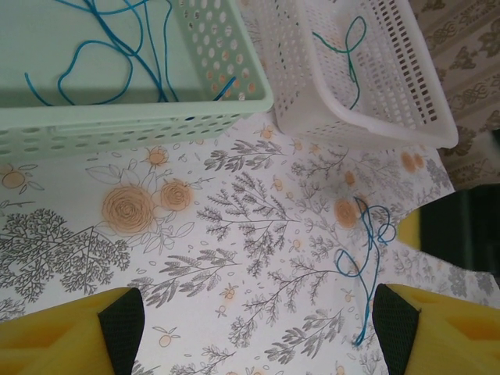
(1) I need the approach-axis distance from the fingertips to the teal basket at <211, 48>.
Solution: 25.6 cm
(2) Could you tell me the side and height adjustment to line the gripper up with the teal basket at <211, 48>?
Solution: 4.3 cm left; 6.5 cm up
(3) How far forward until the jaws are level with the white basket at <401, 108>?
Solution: 38.5 cm
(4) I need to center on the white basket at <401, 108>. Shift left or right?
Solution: right
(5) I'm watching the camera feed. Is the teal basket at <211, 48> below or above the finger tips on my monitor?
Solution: above
